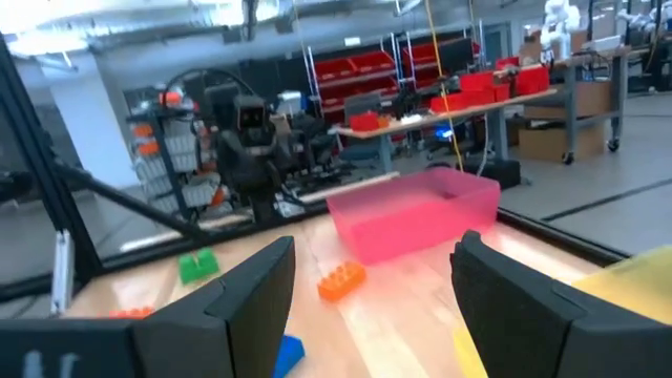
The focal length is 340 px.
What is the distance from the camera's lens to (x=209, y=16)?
4020mm

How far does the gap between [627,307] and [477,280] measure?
31.2 centimetres

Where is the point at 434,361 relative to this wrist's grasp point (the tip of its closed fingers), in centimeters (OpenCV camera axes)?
(7.7, 13.7, 19.8)

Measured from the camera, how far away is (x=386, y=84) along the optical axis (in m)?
4.187

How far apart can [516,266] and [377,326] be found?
0.315m

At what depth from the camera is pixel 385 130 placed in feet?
7.929

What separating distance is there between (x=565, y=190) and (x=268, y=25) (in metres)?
3.738

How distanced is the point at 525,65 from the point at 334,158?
2.074 meters

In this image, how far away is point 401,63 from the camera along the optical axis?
4239 mm

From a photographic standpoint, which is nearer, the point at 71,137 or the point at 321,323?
the point at 321,323

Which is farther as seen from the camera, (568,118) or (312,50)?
(312,50)

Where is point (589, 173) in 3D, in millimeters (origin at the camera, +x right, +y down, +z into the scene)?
(2080, -143, 2789)

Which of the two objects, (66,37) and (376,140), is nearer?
(376,140)

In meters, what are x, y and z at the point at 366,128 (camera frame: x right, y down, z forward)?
(0.213, -0.462, 2.523)

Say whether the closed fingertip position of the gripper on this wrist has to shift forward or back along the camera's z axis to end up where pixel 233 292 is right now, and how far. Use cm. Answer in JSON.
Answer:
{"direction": "back", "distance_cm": 4.1}

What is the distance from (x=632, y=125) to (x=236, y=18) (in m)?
4.792

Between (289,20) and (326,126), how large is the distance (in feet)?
5.288

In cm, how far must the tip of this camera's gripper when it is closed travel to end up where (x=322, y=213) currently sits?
63.1

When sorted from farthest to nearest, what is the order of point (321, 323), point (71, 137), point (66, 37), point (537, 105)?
point (71, 137) → point (66, 37) → point (537, 105) → point (321, 323)

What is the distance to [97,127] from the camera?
413.0 centimetres

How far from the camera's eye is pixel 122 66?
13.579 ft

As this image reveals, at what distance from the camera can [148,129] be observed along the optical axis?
7.764ft

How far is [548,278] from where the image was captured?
0.074m

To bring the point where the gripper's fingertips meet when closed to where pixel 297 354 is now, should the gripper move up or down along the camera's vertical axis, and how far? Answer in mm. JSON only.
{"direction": "down", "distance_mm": 144}

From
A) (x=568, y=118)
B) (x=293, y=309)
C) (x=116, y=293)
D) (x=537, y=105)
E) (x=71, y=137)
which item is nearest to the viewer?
(x=293, y=309)

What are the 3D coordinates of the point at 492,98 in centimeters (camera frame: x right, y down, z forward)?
(118.1, -70.9, 258.4)

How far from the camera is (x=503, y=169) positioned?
279.7cm
